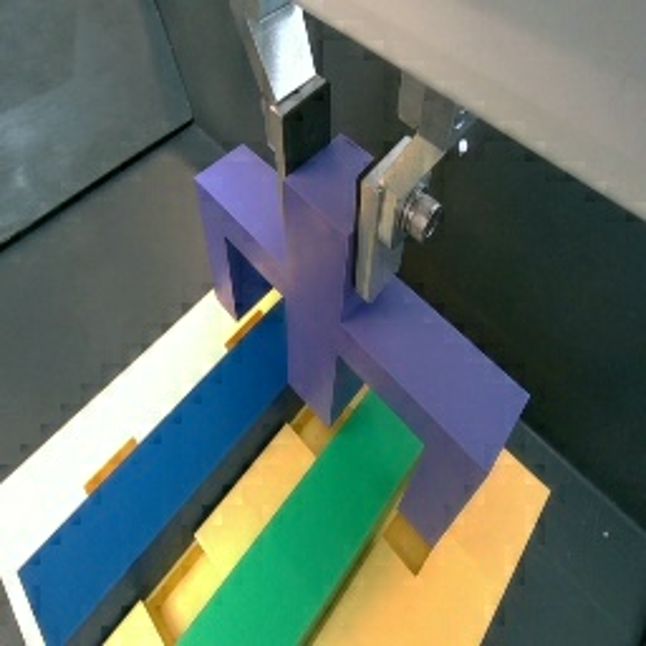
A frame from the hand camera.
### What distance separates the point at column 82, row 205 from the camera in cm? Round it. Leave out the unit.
41

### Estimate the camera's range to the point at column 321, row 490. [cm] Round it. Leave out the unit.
20

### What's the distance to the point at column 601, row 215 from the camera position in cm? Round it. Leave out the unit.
22

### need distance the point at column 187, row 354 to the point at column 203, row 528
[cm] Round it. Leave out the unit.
9

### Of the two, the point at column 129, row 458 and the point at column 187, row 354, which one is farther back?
point at column 187, row 354

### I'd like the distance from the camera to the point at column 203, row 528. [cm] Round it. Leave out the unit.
21

